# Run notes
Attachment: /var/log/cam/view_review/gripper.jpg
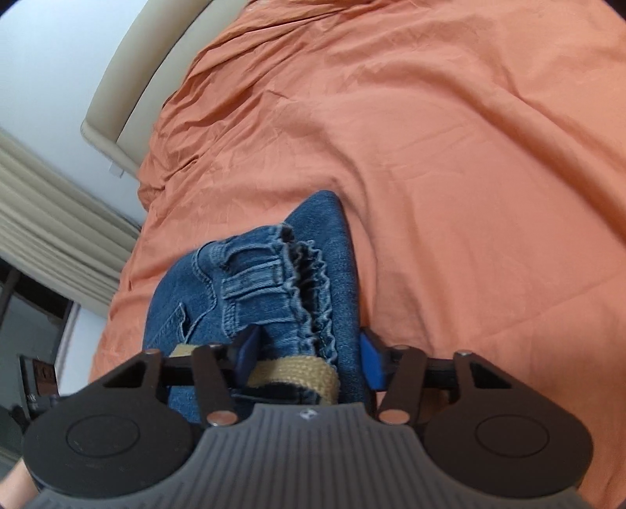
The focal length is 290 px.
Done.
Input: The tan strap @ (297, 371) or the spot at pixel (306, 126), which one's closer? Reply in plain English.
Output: The tan strap @ (297, 371) sits closer.
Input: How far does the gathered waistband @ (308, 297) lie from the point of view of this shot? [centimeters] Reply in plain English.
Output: Maybe 13.9 centimetres.
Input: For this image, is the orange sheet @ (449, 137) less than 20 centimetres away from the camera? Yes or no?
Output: yes
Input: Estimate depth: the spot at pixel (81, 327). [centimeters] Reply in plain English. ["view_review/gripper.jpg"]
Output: 121.5 centimetres from the camera.
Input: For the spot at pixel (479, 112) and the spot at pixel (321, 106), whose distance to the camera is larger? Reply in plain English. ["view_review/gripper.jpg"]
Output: The spot at pixel (321, 106).
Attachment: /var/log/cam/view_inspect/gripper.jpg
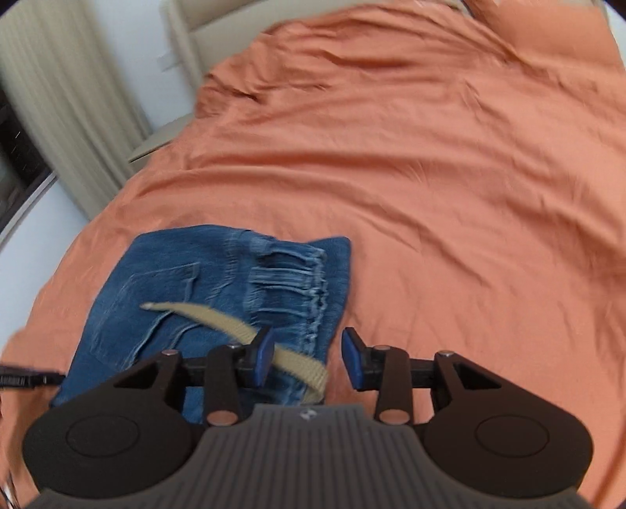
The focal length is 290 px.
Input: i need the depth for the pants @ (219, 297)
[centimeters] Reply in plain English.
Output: About 23.3 centimetres.
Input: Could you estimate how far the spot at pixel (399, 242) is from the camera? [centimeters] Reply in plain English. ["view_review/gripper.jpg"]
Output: Approximately 13.7 centimetres.
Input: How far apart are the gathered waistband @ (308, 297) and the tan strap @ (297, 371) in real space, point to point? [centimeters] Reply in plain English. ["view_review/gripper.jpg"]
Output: My estimate is 3.9 centimetres.
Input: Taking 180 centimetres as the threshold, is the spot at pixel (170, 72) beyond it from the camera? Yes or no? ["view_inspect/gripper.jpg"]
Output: no
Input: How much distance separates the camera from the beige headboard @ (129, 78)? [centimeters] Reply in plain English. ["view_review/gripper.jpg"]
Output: It's 86.1 centimetres away.
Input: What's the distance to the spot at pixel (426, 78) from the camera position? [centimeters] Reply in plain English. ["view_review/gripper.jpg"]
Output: About 17.9 centimetres from the camera.
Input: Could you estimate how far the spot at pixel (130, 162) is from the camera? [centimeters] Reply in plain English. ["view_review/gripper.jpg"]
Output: Somewhere near 117.1 centimetres.
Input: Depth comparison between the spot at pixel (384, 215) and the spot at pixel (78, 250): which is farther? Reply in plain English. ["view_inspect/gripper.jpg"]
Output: The spot at pixel (78, 250) is more distant.
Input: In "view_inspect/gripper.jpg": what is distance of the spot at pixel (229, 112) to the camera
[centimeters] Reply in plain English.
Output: 64.2 centimetres.
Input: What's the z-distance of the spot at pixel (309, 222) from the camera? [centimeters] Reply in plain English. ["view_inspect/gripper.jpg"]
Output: Its depth is about 30.6 centimetres.
